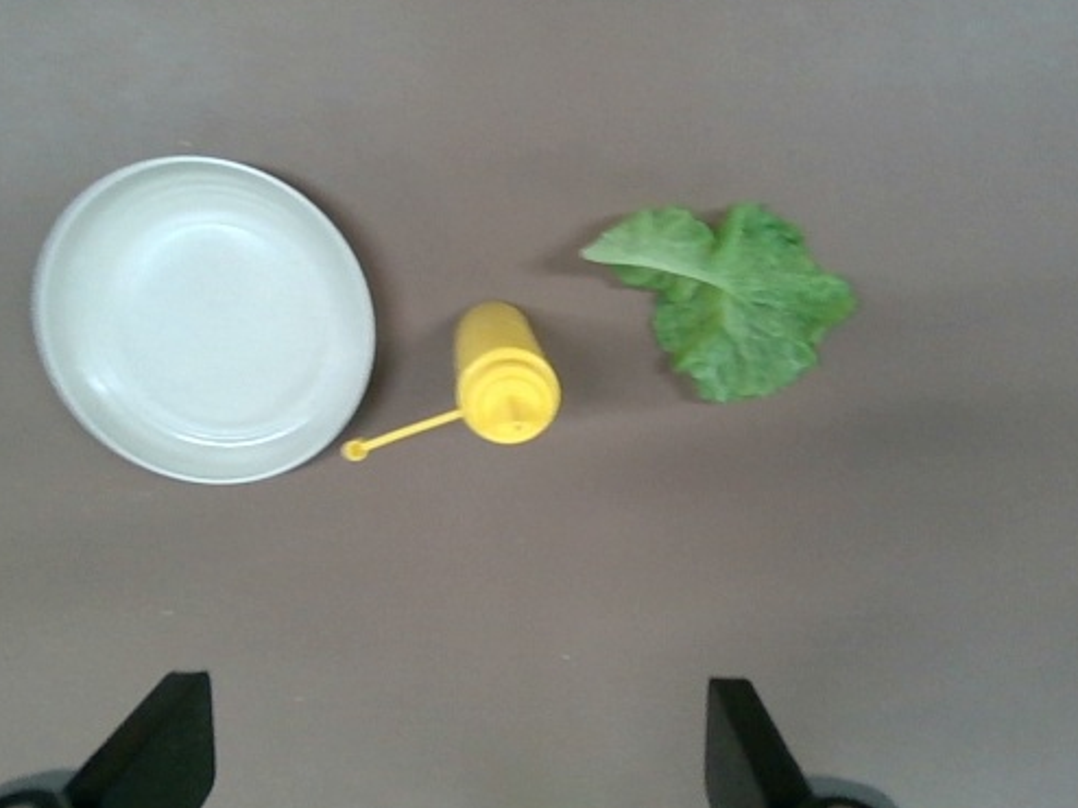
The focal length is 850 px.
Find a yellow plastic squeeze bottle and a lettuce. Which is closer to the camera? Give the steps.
Yellow plastic squeeze bottle: pixel (505, 376), depth ≈ 39.1 cm
Lettuce: pixel (747, 309), depth ≈ 51.5 cm
Depths: 39.1 < 51.5
Closer: yellow plastic squeeze bottle
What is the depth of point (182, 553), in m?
0.569
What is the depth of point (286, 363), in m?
0.529
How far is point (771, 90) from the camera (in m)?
0.500
